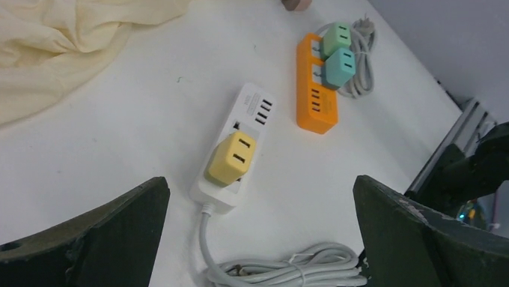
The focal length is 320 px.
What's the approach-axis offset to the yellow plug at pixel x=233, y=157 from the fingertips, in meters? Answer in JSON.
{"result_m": 0.09}
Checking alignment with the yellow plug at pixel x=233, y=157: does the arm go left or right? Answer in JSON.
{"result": "left"}
